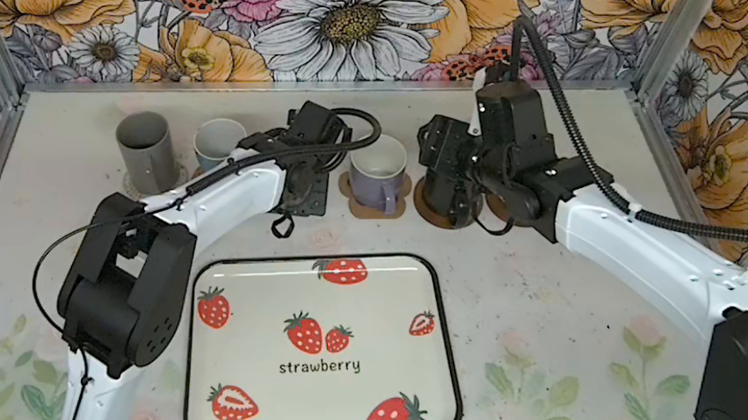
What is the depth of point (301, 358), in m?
0.903
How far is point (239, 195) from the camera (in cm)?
66.5
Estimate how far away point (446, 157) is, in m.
0.808
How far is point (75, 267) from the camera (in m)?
0.580
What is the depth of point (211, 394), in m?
0.873
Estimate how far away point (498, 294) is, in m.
0.978
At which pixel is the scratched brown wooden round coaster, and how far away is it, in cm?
(420, 191), 107.5 cm
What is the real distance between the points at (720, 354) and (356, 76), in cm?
88.5
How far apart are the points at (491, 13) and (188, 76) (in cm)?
57.1
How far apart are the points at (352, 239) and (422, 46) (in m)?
0.405
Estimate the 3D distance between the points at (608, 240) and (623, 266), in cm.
2.5
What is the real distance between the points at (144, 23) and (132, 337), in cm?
74.7
